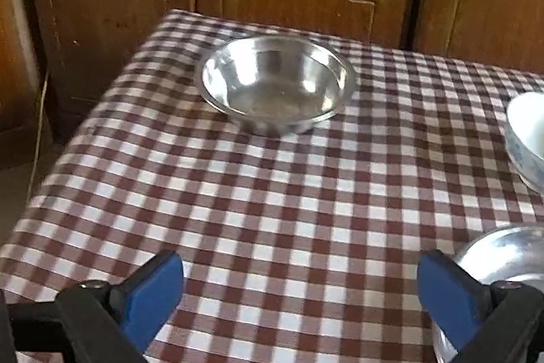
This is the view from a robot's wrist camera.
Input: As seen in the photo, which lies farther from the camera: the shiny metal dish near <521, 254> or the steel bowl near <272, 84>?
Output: The steel bowl.
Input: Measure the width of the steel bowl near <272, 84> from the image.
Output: ~16.4 cm.
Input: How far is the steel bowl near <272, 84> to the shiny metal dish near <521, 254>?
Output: ~32.8 cm.
